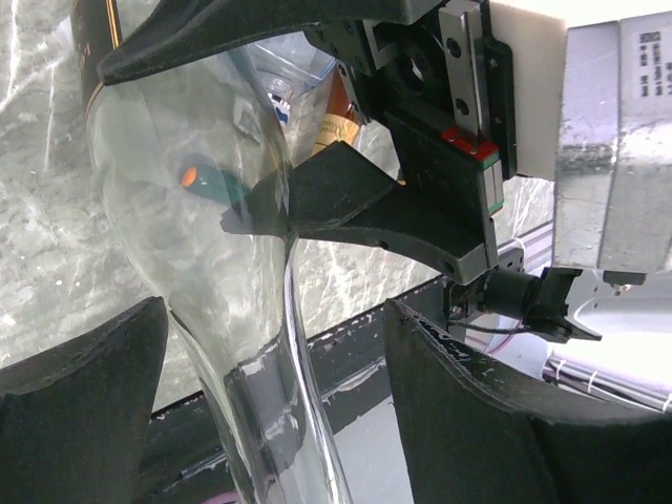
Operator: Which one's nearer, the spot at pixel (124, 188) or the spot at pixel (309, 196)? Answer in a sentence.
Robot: The spot at pixel (124, 188) is nearer the lens.
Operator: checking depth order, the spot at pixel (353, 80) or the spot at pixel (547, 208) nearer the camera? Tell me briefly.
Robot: Should be the spot at pixel (353, 80).
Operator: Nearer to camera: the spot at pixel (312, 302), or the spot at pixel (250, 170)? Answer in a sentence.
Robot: That's the spot at pixel (250, 170).
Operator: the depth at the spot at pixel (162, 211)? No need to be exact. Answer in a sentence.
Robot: I'd say 16 cm.
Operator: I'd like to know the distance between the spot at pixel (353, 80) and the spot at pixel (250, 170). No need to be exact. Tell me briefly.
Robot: Looks like 7 cm.
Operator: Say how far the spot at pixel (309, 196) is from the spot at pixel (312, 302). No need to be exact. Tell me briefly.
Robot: roughly 22 cm
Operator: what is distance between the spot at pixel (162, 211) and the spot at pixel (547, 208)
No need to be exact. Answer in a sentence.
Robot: It comes to 73 cm.
